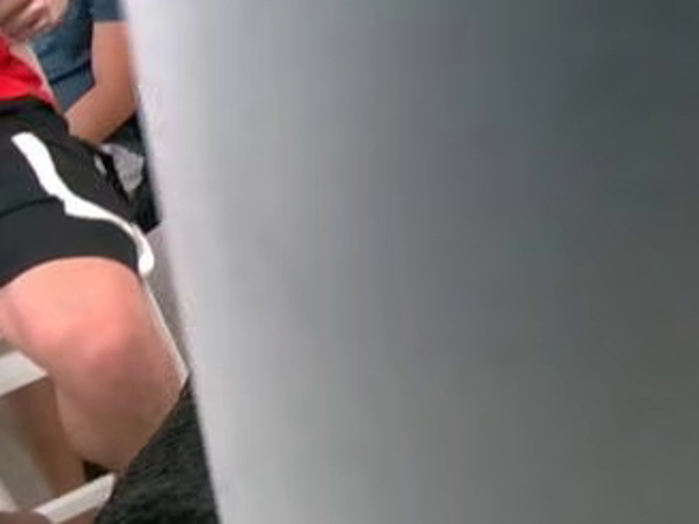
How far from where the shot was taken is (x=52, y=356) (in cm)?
81.5

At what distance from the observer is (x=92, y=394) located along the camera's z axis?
2.648 ft

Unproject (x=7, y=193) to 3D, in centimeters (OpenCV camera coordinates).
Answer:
(-34.4, -7.0, 89.8)

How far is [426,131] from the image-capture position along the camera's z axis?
0.05 meters

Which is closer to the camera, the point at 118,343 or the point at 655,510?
the point at 655,510

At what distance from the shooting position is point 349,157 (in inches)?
1.96

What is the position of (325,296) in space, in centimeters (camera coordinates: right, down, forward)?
(-0.1, 0.2, 5.3)

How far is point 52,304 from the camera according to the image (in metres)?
0.82

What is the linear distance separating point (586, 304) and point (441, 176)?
0.44 inches

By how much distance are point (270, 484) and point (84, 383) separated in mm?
789

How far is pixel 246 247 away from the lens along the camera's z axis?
5.3 cm

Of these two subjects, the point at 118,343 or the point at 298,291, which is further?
the point at 118,343

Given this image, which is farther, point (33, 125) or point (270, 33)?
point (33, 125)

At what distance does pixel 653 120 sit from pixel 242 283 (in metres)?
0.03

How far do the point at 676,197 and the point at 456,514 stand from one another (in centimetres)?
2.3

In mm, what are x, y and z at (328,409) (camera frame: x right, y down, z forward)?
(-1, 9, 56)

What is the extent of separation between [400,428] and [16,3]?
76.3cm

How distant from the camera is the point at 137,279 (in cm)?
87.1

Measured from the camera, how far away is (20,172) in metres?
0.92

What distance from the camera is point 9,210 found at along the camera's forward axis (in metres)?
0.89
